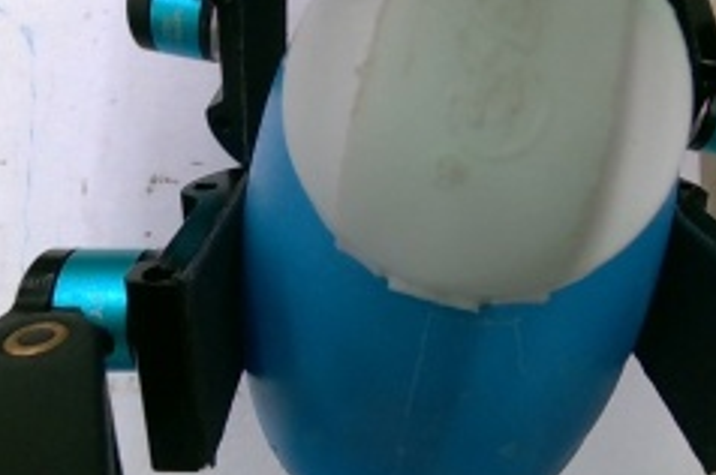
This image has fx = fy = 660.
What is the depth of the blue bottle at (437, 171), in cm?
8.4
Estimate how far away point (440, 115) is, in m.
0.066
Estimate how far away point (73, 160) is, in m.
0.290
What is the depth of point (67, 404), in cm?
6.1
